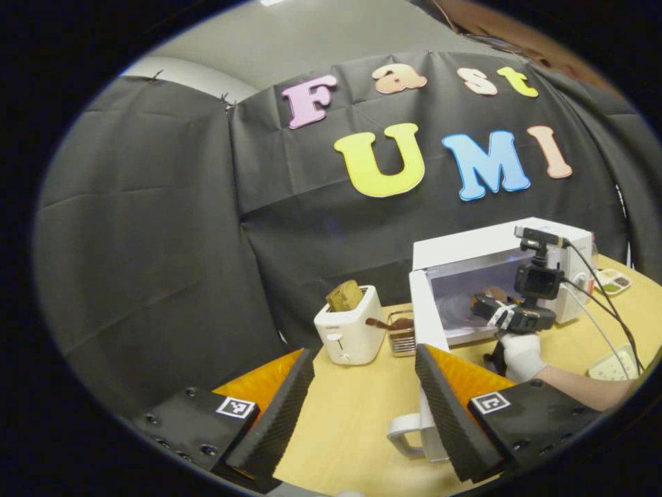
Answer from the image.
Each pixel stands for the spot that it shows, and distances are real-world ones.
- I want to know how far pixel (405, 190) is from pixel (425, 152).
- The actual distance between pixel (405, 190) and pixel (425, 152) is close to 21.6 centimeters.
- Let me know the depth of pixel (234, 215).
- Pixel (234, 215) appears at a camera distance of 85.7 centimeters.
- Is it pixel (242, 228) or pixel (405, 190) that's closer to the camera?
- For pixel (242, 228) versus pixel (405, 190), closer to the camera is pixel (405, 190).
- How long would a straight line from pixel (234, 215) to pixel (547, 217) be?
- Pixel (234, 215) and pixel (547, 217) sit about 136.0 centimeters from each other.
